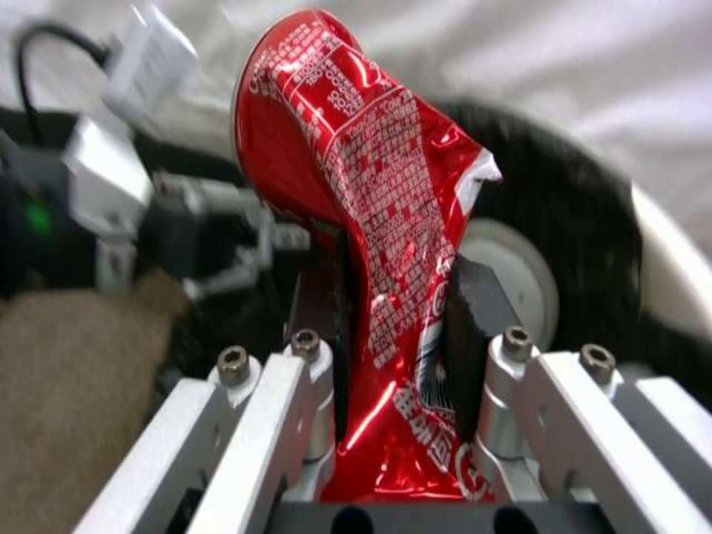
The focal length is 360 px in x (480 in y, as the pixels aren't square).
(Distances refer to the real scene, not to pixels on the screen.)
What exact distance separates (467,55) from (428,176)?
0.12 m

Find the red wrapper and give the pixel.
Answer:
(371, 186)

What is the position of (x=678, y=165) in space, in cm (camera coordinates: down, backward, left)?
(-3.6, -18.5, -16.4)

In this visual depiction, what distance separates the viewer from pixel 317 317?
0.09 m

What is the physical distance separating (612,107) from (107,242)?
9.77 inches

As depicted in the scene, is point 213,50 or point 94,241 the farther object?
point 213,50

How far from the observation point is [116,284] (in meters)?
0.16

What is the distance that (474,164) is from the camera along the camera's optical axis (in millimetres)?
114

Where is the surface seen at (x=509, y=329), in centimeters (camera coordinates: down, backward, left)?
(1.2, -8.3, -3.5)

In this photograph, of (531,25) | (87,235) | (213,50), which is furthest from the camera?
(213,50)

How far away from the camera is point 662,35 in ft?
0.56

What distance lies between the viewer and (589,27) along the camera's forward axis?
0.590 ft

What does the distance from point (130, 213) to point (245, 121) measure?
7.2 centimetres

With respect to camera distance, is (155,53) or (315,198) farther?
(155,53)

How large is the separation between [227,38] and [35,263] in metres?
0.17

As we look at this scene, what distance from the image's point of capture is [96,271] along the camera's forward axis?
0.514 ft

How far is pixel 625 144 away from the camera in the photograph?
190 mm

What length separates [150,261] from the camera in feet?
0.53
